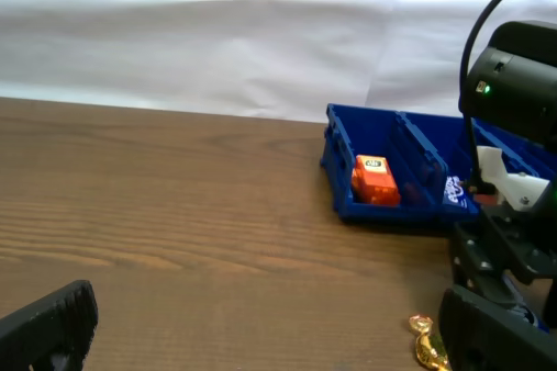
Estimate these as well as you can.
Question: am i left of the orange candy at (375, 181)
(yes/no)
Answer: Yes.

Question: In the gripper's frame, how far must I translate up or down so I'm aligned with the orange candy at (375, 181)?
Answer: Down: 11 centimetres.

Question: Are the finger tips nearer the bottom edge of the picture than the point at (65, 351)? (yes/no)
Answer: No.

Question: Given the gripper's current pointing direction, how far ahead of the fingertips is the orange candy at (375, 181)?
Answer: 28 centimetres.

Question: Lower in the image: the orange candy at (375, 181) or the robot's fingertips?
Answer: The robot's fingertips.

